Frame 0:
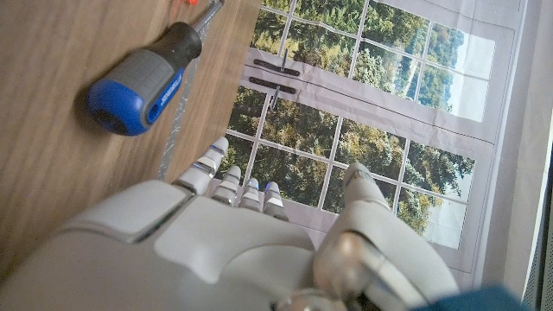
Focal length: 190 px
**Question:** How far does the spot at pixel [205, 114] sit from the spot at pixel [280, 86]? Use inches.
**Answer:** Straight line: 10.1 inches.

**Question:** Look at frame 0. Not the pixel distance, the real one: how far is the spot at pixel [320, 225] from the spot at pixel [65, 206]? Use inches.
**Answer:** I get 18.1 inches.

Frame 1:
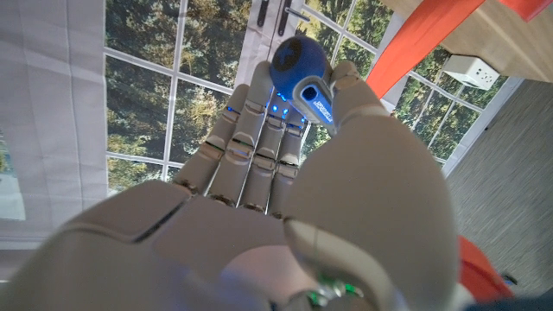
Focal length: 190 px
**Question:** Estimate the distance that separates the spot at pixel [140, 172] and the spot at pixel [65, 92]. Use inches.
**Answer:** Roughly 7.5 inches in a straight line.

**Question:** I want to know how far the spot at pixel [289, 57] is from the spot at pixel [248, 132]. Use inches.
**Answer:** Roughly 1.8 inches.

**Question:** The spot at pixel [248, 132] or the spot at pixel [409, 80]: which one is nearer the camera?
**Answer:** The spot at pixel [248, 132] is nearer.

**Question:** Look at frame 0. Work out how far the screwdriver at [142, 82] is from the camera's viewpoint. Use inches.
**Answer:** 4.8 inches from the camera.

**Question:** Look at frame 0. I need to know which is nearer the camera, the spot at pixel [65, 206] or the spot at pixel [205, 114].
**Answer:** The spot at pixel [65, 206], by the look of it.

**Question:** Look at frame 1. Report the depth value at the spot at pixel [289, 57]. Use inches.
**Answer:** Looks like 4.2 inches.

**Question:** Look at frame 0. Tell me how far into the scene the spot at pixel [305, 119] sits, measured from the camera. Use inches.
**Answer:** It's 19.7 inches away.

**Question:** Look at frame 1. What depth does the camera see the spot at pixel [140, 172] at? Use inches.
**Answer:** 18.3 inches from the camera.

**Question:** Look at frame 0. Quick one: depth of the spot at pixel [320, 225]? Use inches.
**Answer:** I'd estimate 19.3 inches.

